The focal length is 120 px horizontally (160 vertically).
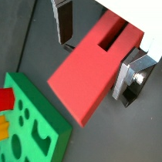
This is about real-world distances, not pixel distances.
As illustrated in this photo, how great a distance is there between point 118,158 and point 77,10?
250mm

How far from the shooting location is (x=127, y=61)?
4.18 inches

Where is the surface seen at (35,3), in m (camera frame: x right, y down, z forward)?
(-0.134, -0.170, 0.355)

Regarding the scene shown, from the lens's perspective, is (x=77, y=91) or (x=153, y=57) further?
(x=77, y=91)

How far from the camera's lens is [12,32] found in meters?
0.360

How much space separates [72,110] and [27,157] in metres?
0.252

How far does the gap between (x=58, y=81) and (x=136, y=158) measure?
0.171 metres

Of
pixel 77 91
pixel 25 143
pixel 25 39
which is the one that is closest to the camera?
pixel 77 91

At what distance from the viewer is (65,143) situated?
0.939 ft

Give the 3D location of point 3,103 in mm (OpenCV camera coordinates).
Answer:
(-199, 44, 306)

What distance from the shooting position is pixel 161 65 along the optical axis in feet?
0.622

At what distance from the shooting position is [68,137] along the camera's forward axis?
0.284 meters

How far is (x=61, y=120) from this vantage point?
286 millimetres

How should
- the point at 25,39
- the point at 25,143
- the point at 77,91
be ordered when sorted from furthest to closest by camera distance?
the point at 25,39 → the point at 25,143 → the point at 77,91

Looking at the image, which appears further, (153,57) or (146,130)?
(146,130)

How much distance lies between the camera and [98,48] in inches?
6.67

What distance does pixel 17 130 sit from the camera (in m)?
0.325

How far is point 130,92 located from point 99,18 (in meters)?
0.123

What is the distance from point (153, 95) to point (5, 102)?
33.6 centimetres

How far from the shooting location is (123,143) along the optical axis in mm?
221

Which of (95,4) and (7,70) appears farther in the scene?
(7,70)

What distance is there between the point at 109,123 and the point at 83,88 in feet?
0.381

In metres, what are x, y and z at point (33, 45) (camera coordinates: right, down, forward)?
(-0.142, -0.080, 0.363)
